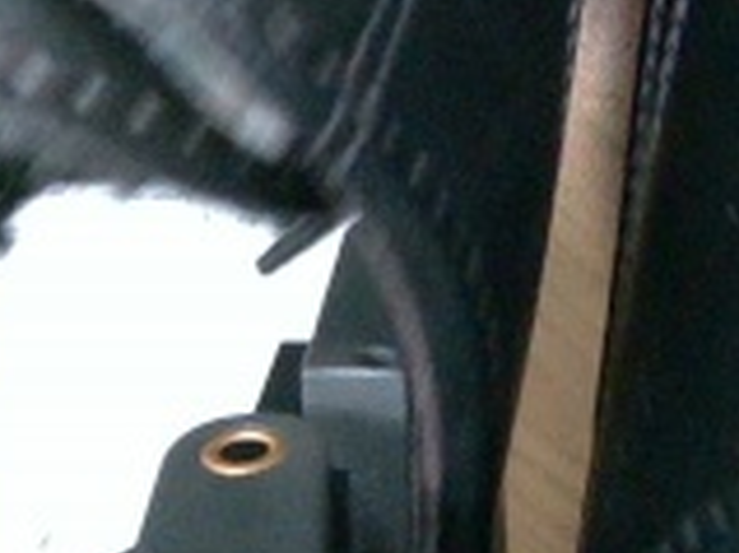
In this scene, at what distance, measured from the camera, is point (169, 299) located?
16.0 centimetres

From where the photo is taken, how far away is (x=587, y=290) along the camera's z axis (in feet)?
0.479

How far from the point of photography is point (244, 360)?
15.7 centimetres

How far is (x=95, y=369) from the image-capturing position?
16.3 centimetres

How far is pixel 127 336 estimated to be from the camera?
16.1cm

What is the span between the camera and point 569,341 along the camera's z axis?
14.6 cm

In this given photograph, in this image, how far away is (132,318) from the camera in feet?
0.529

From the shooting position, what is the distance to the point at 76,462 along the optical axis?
0.163m

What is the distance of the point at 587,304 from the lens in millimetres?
146
